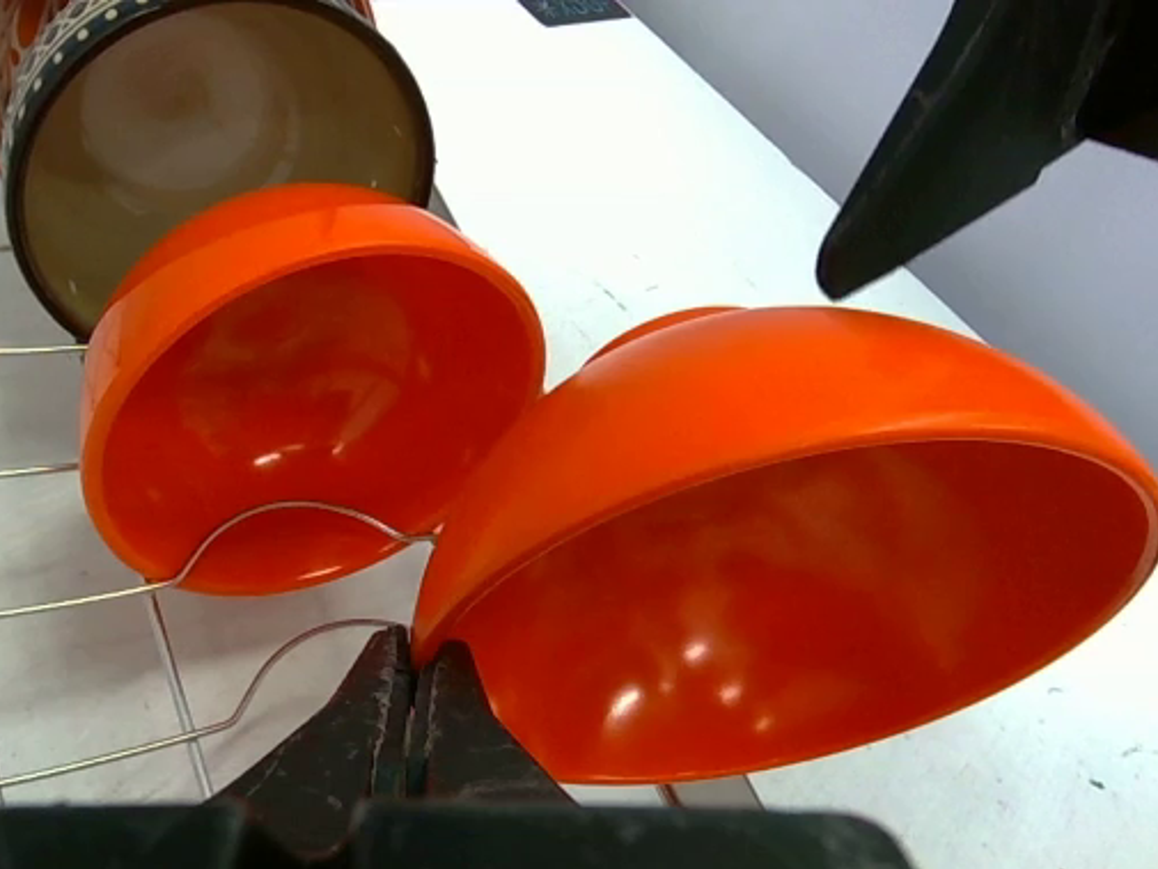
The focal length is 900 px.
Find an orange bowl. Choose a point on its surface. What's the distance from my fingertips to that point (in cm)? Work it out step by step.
Where the fingertips would meet: at (425, 660), depth ≈ 14.9 cm
Orange bowl: at (787, 533), depth ≈ 17.8 cm
Ahead = object depth − fingertip depth = 17.8 − 14.9 = 2.9 cm
Right of the fingertips ≈ 7.1 cm
Down from the fingertips ≈ -2.2 cm
Straight-line distance = √(ahead² + right² + down²) = √(2.9² + 7.1² + (-2.2)²) = 8.0 cm
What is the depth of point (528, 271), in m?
0.429
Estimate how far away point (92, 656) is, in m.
0.250
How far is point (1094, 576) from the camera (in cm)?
13.9
